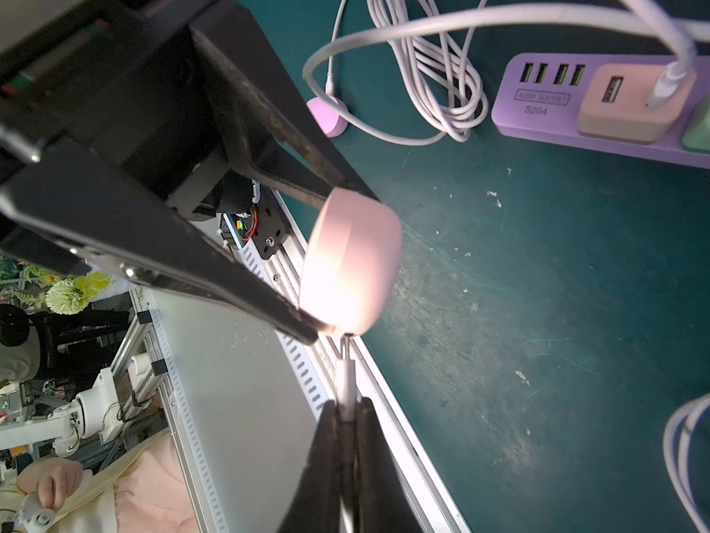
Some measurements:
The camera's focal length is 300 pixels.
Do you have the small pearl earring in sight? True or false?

false

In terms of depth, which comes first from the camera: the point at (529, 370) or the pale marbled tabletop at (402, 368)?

not in the image

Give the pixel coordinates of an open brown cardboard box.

no open brown cardboard box in view

Who's farther from the camera here, the point at (495, 443) or the point at (595, 183)?

the point at (495, 443)

ok so the point at (247, 91) and the point at (476, 67), which one is further away from the camera in this shot

the point at (476, 67)

How far away from the viewer does the white charging plug at (345, 383) sit (cm)? A rough figure will do. Write numbers in words.

nine centimetres

